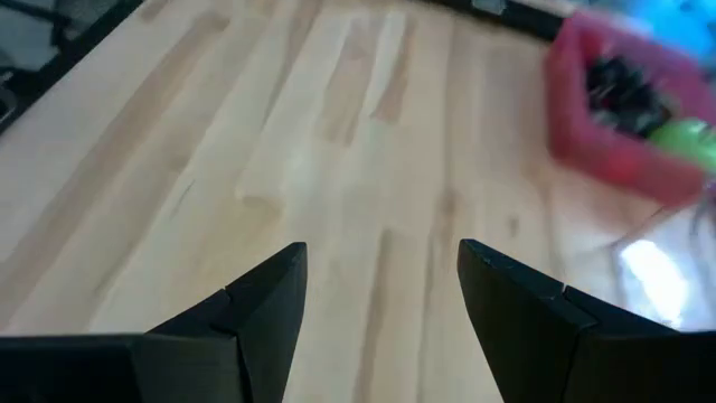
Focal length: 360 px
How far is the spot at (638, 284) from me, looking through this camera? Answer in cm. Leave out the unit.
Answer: 34.8
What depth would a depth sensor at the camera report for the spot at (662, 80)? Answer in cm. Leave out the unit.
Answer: 53.3
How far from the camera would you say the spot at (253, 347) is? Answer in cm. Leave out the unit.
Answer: 6.6
